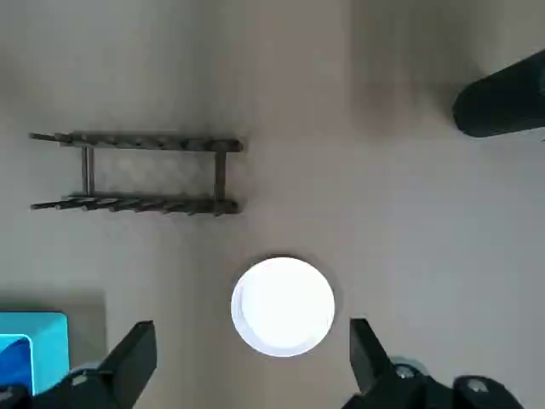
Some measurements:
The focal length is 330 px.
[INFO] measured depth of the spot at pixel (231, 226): 59cm
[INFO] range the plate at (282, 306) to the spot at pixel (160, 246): 25cm
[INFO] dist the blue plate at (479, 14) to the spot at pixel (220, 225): no blue plate in this image
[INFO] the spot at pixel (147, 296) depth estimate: 61cm
